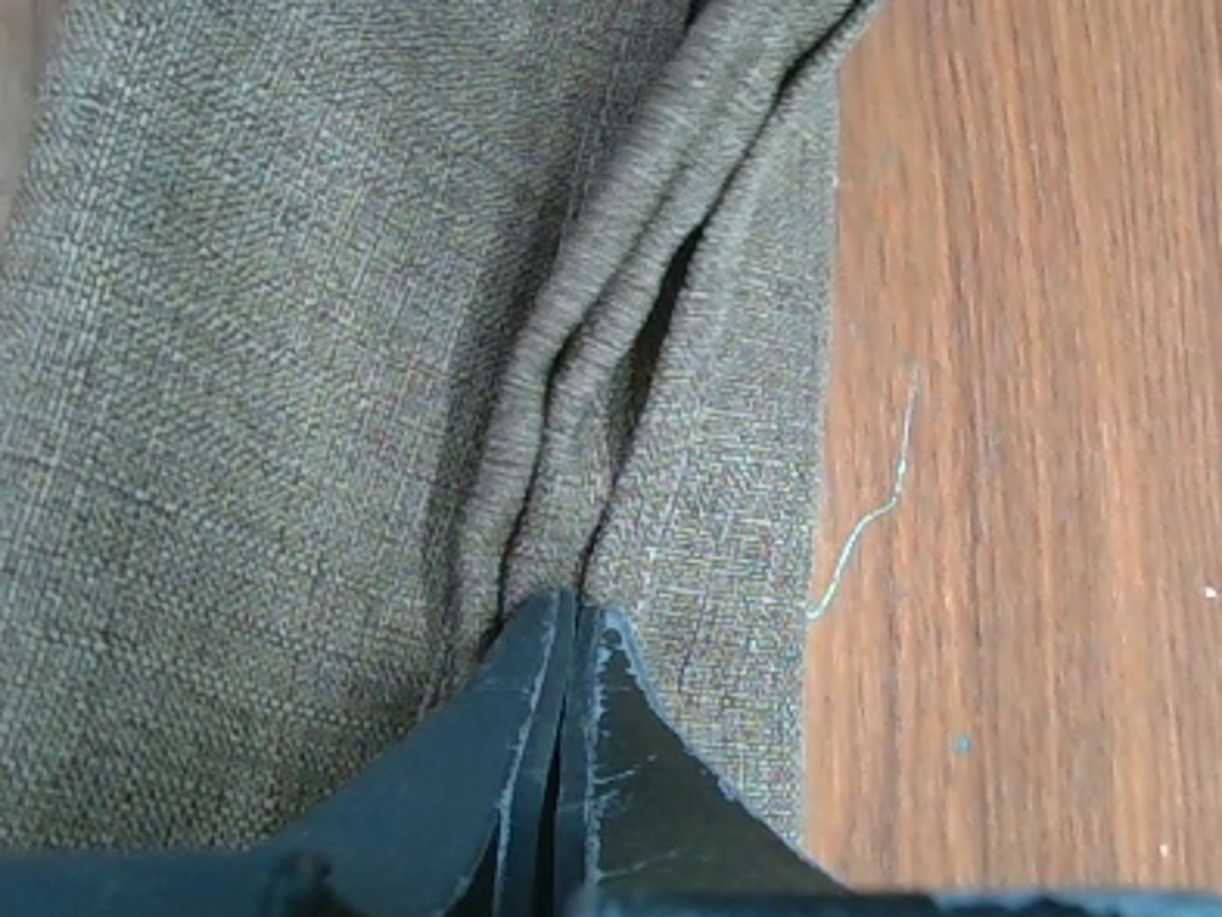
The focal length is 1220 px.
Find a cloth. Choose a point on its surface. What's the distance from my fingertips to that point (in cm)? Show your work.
Where the fingertips would meet: at (574, 633), depth ≈ 14.8 cm
Cloth: at (411, 299), depth ≈ 14.5 cm
Ahead = object depth − fingertip depth = 14.5 − 14.8 = -0.3 cm
Right of the fingertips ≈ -1.9 cm
Down from the fingertips ≈ -4.0 cm
Total distance = √(ahead² + right² + down²) = √((-0.3)² + (-1.9)² + (-4.0)²) = 4.4 cm
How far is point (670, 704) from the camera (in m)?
0.153
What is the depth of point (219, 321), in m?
0.128
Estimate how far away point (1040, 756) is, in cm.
20.2
